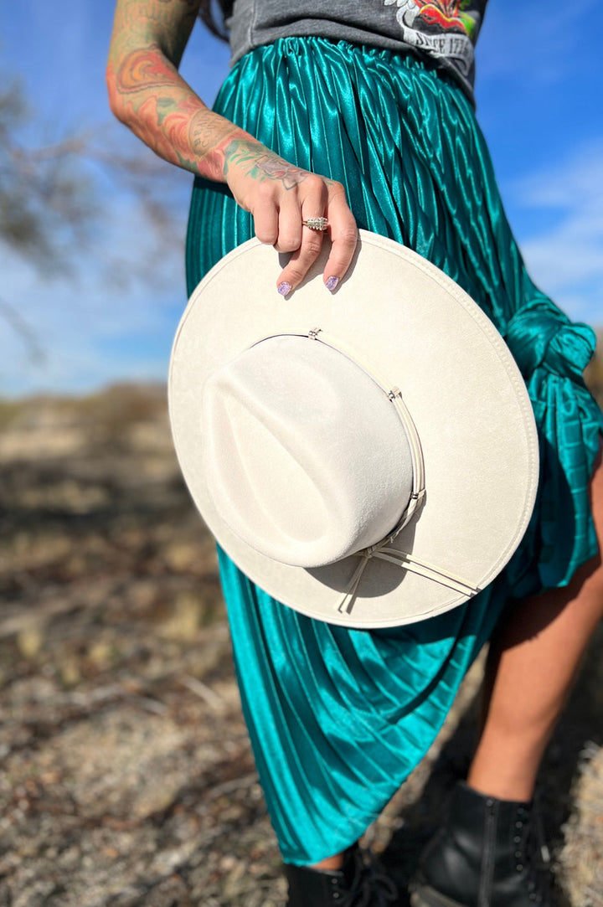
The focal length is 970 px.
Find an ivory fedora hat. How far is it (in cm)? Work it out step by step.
Pixel: (353, 435)
Endpoints: (215, 265), (481, 587)
Size in the image = sqrt((481 - 215)^2 + (587 - 265)^2) = 418 px
Physical size ≈ 36.5 cm
Depth = focal length * physical size / size in the image = 970 * 36.5 / 418 = 84.7 cm
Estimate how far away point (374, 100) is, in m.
0.93
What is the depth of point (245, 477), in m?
0.86
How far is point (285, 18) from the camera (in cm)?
96.2
